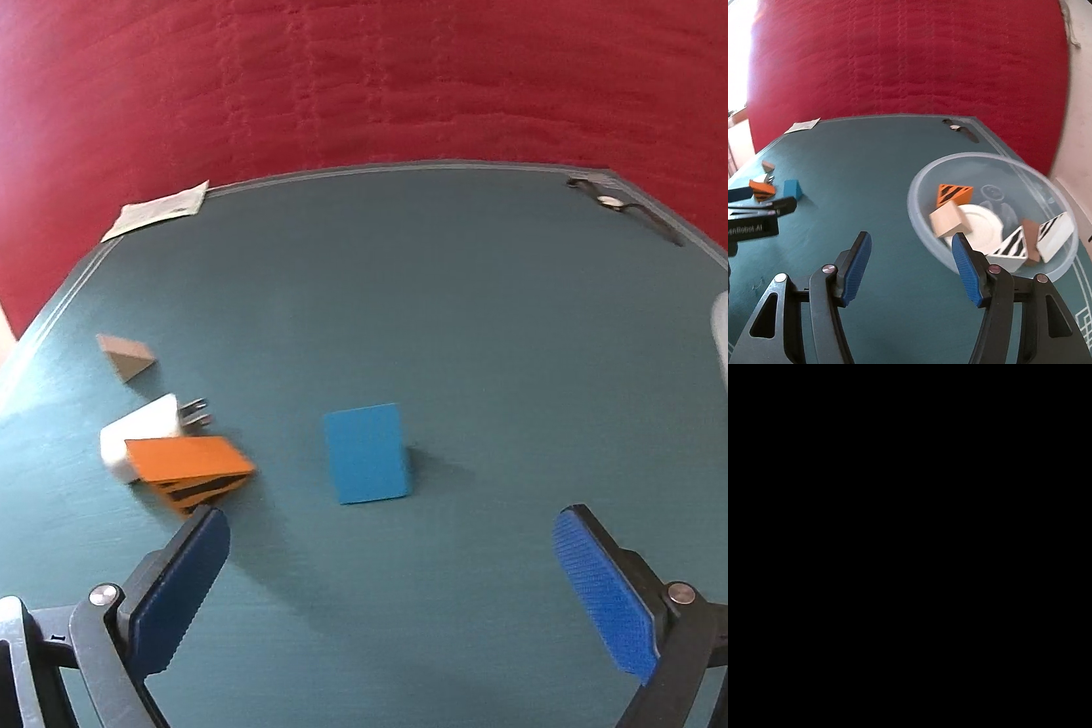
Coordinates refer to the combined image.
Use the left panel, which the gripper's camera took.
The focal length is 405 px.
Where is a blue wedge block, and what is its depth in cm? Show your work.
Location: (370, 455)
Opposite edges: (360, 407), (374, 502)
Apparent size = √((374 − 360)² + (502 − 407)²) = 96 px
True size ≈ 3.8 cm
Distance = focal length × true size / apparent size = 405 × 3.8 / 96 = 16.0 cm
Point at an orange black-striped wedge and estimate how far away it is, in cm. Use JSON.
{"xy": [189, 472], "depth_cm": 14.0}
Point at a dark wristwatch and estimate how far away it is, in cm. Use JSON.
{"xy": [623, 203], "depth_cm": 39.2}
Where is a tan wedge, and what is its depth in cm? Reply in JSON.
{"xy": [127, 355], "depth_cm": 20.5}
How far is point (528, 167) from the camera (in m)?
0.493
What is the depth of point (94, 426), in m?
0.189
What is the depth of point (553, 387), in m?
0.200
